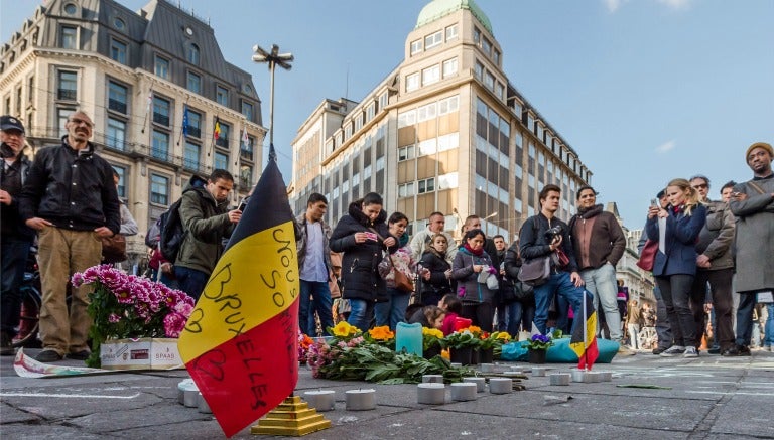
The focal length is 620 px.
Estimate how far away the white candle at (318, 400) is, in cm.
237.5
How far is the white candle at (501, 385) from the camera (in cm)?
296.9
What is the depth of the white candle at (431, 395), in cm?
251.2
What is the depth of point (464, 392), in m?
2.658
